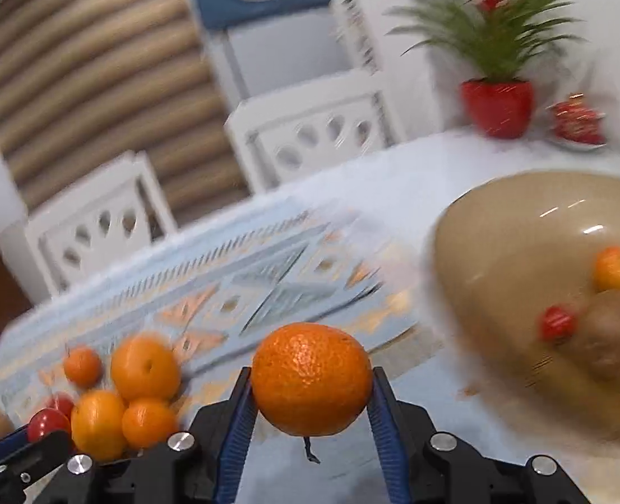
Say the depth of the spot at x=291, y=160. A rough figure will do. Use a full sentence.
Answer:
From the viewpoint of this photo, the spot at x=291, y=160 is 72 cm away.
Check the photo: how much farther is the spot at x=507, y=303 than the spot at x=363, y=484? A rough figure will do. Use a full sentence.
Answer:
From the viewpoint, the spot at x=507, y=303 is farther than the spot at x=363, y=484 by approximately 9 cm.
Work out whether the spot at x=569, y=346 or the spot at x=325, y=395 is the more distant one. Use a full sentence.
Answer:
Seen from the camera, of the spot at x=569, y=346 and the spot at x=325, y=395 the further one is the spot at x=569, y=346.
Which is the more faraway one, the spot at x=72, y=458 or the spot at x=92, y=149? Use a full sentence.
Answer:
Between the spot at x=72, y=458 and the spot at x=92, y=149, the more distant from the lens is the spot at x=92, y=149.
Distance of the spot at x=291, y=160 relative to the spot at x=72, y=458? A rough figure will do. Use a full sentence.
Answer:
From the spot at x=72, y=458 to the spot at x=291, y=160 it is 70 cm.
